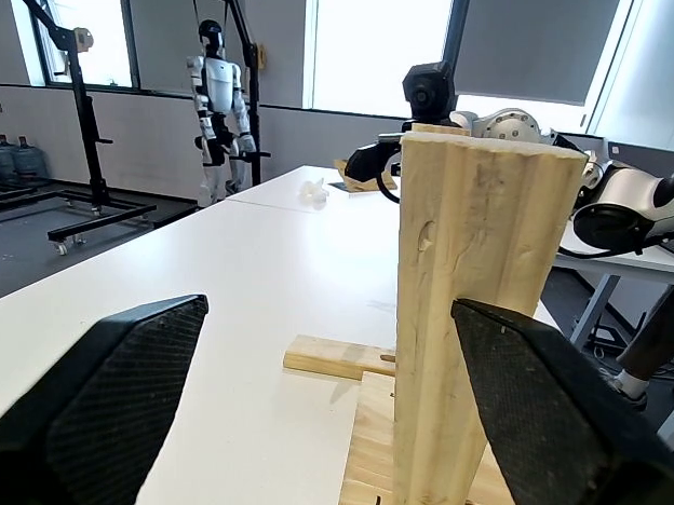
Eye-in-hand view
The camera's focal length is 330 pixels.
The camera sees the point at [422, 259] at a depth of 0.11m.
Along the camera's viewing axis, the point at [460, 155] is 0.10m out.
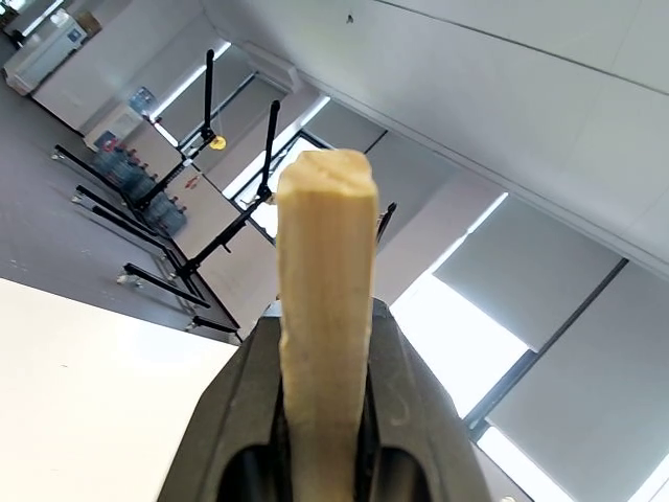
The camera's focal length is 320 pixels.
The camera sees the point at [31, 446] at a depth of 0.25m.
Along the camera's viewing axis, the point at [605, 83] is 1.60m out.
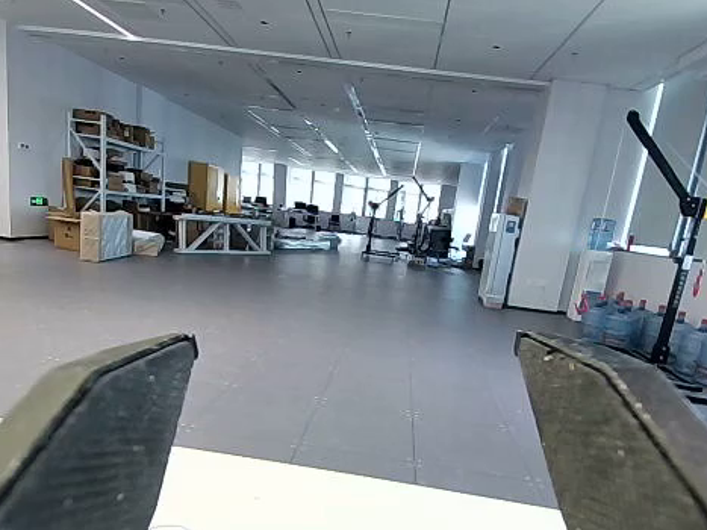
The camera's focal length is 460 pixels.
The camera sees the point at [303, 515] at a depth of 0.34m.
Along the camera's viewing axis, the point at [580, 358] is 0.08m out.
